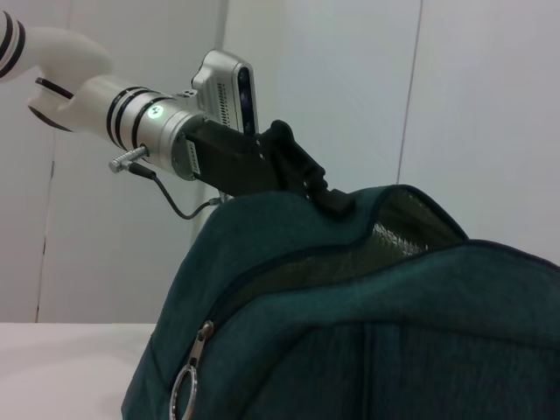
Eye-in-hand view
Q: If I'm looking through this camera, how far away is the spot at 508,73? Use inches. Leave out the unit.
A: 21.5
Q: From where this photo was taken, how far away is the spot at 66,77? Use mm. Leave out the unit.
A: 460
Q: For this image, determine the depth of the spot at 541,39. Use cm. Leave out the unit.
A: 51.7
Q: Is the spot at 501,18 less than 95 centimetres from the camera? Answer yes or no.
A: Yes
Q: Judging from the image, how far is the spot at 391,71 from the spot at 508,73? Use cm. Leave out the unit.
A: 19.3
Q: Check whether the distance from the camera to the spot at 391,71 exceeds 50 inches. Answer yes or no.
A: No
